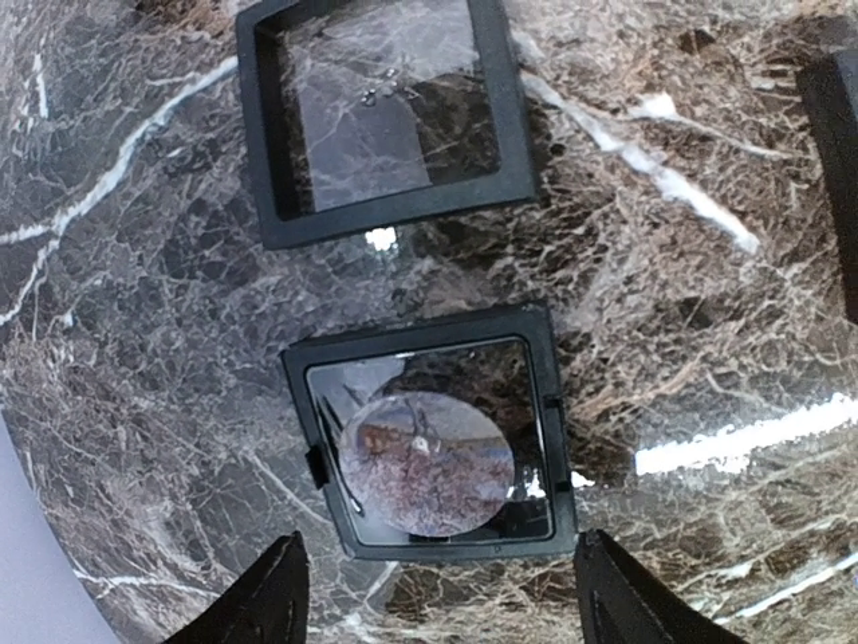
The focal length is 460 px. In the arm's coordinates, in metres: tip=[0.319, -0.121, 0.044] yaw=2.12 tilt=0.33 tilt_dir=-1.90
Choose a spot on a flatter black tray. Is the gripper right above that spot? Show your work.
Flatter black tray: at (287, 227)
Spot straight below the gripper: (449, 515)
Gap right in the picture: about -0.039 m
Gap up in the picture: about 0.073 m
Picture right, in the arm's axes = (cos(yaw), sin(yaw)) = (cos(2.12), sin(2.12)) = (-0.522, 0.853)
Picture up, in the arm's axes = (-sin(yaw), cos(yaw)) = (-0.853, -0.522)
Move = gap right * picture right + gap up * picture up = -0.039 * (-0.522, 0.853) + 0.073 * (-0.853, -0.522) = (-0.042, -0.071) m
New position = tip + move = (0.319, -0.121) + (-0.042, -0.071) = (0.277, -0.192) m
Distance to move = sqrt((-0.042)^2 + (-0.071)^2) = 0.082 m
Lined up (within 0.02 m)? 0.082 >= 0.02, so no
